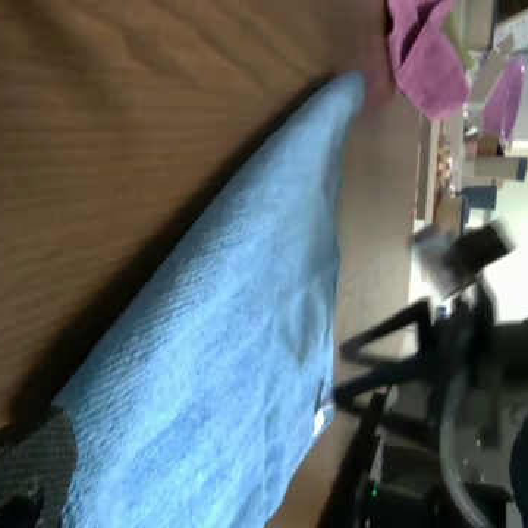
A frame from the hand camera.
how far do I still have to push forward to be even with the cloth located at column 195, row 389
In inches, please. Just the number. 2.9
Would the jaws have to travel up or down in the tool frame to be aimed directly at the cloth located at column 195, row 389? down
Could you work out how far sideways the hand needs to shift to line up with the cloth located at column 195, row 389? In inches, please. left by 1.4
